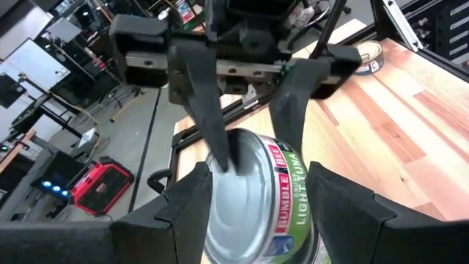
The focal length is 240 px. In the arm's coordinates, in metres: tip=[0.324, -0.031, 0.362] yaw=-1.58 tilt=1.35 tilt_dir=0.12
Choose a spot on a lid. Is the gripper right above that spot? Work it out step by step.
Lid: pixel (239, 222)
Where the gripper would land: (286, 212)
Offset right in the picture ~ -0.031 m
Offset up in the picture ~ 0.007 m (measured parallel to the ground, though from here the point appears below the landing spot)
Picture right, in the arm's axes = (cos(yaw), sin(yaw)) = (cos(-1.58), sin(-1.58)) = (-0.009, -1.000)
Picture up, in the arm's axes = (-sin(yaw), cos(yaw)) = (1.000, -0.009)
Move = offset right * picture right + offset up * picture up = -0.031 * (-0.009, -1.000) + 0.007 * (1.000, -0.009) = (0.007, 0.031) m
Goal = tip + move = (0.324, -0.031) + (0.007, 0.031) = (0.331, 0.000) m
Length of the move = sqrt(0.007**2 + 0.031**2) = 0.032 m
Lined up (within 0.02 m)? 0.032 >= 0.02, so no
